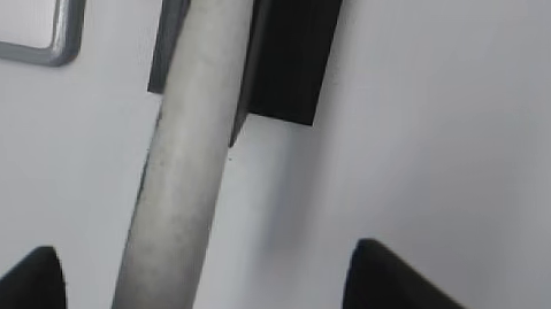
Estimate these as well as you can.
In order to be centred horizontally, the knife handle at x=182, y=183 would have to be shifted to the right.
In the image, the knife handle at x=182, y=183 is, relative to the black stand at x=301, y=21, on the left.
The way the knife handle at x=182, y=183 must go, vertically in the frame, to land at the black stand at x=301, y=21 is up.
the depth move for the knife handle at x=182, y=183 to reach the black stand at x=301, y=21, relative to the camera, is farther
